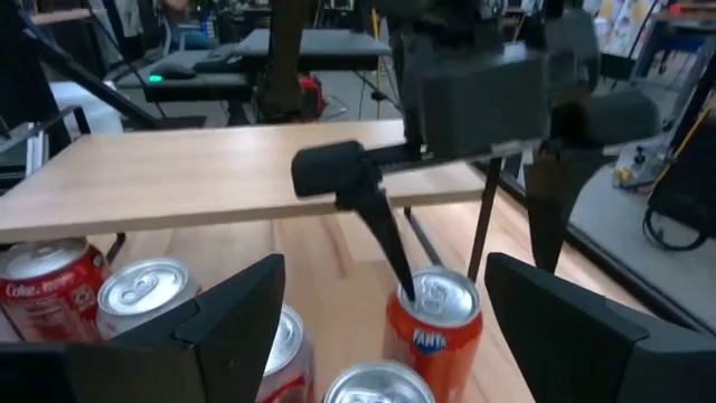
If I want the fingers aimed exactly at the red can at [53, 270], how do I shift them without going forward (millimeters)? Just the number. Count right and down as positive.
-224, 78

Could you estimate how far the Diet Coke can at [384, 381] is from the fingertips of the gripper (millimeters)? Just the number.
108

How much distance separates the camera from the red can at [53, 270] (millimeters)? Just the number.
252

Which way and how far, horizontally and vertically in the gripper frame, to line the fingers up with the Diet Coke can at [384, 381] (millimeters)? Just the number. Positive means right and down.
4, 97

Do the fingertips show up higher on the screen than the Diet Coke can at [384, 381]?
yes

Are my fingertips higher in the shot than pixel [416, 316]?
yes

